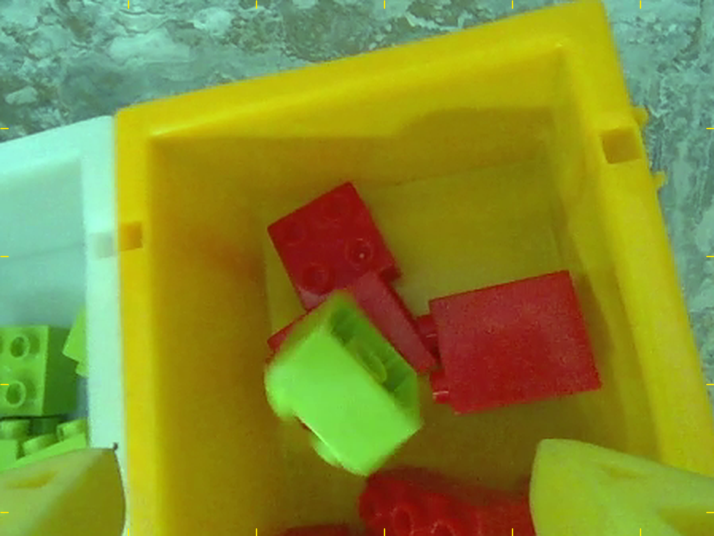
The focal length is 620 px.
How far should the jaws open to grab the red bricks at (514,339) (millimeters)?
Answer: 38 mm
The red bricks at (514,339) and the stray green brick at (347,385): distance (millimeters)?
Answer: 50 mm
